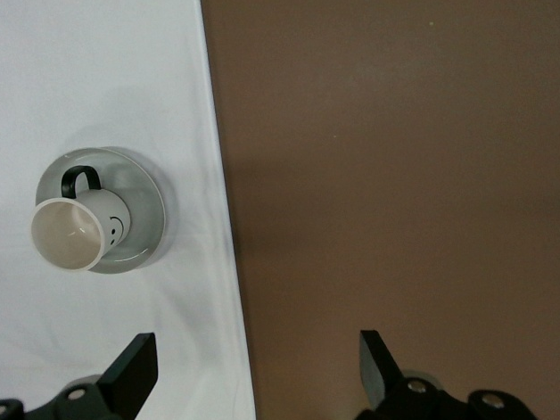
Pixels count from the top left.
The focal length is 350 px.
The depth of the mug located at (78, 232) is 50.7 centimeters.
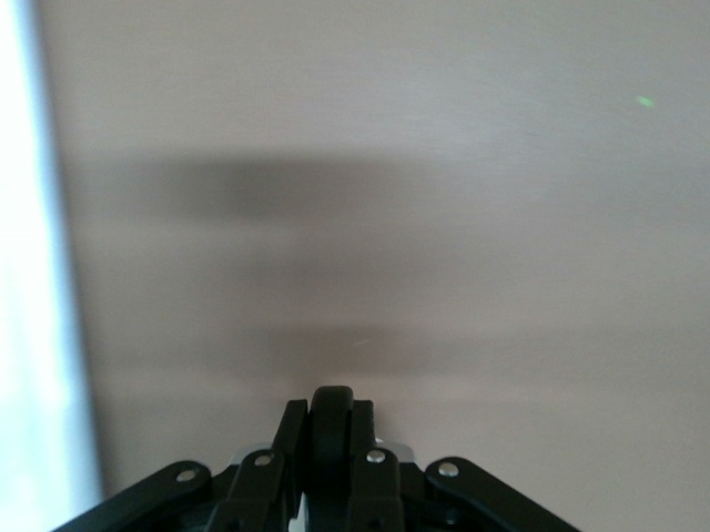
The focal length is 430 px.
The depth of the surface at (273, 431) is 25.1 centimeters.
